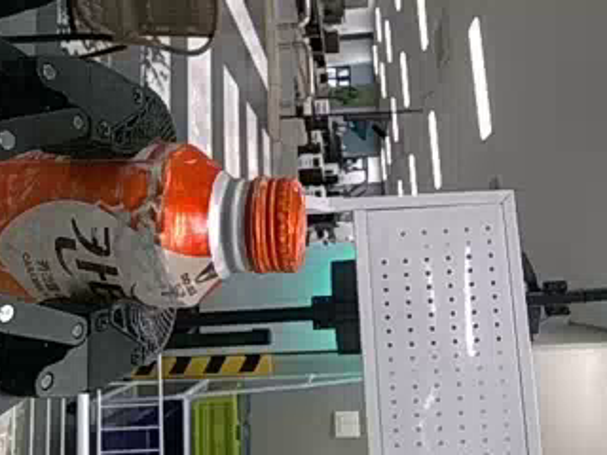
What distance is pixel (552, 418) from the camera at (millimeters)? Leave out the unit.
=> 1928
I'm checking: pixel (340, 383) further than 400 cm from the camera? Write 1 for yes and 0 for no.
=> 0
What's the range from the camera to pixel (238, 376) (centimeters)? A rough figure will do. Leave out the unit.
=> 212
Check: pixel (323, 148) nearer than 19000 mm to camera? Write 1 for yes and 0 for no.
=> 1
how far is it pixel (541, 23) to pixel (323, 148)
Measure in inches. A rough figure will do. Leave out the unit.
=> 272
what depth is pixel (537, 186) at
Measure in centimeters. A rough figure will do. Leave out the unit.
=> 310
